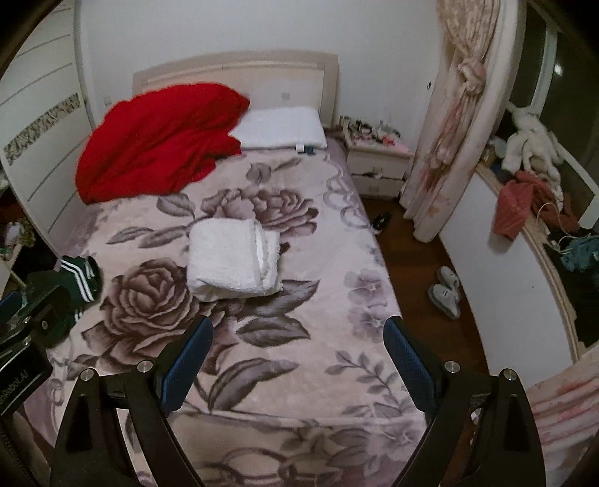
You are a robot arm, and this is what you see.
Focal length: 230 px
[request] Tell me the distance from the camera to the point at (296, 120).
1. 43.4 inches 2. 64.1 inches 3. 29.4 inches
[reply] 1. 43.4 inches
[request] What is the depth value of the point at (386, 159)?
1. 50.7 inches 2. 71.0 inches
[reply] 1. 50.7 inches
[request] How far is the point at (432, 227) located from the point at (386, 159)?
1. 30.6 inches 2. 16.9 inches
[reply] 1. 30.6 inches
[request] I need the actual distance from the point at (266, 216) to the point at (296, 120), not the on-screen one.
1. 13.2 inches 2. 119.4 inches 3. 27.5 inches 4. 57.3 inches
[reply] 3. 27.5 inches
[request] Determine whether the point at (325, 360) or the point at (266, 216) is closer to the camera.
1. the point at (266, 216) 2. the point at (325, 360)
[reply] 2. the point at (325, 360)
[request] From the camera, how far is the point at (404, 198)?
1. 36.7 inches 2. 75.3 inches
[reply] 2. 75.3 inches
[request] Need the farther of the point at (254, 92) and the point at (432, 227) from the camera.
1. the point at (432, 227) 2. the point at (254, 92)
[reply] 1. the point at (432, 227)
